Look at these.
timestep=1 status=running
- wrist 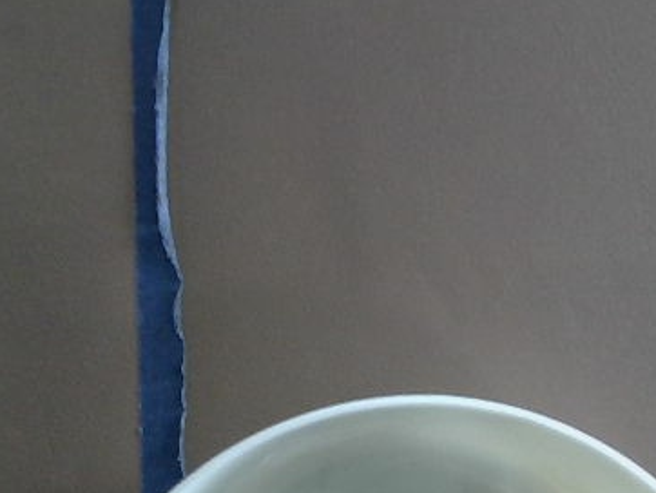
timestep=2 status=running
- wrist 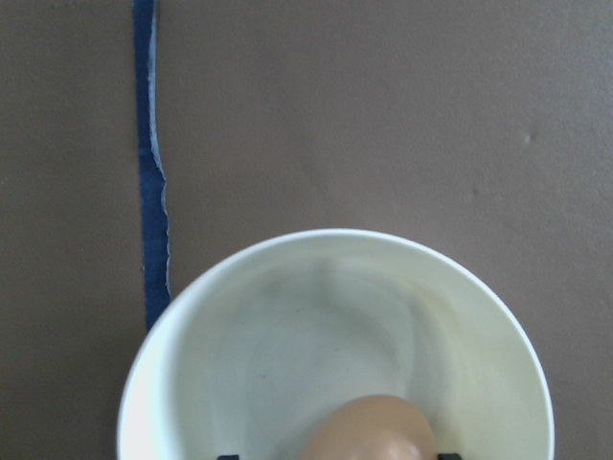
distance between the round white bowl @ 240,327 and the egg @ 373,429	57 mm
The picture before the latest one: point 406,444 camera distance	170 mm
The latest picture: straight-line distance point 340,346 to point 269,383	29 mm
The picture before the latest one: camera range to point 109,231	187 mm
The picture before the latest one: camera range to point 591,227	180 mm
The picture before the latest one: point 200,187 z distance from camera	184 mm
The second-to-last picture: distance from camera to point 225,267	183 mm
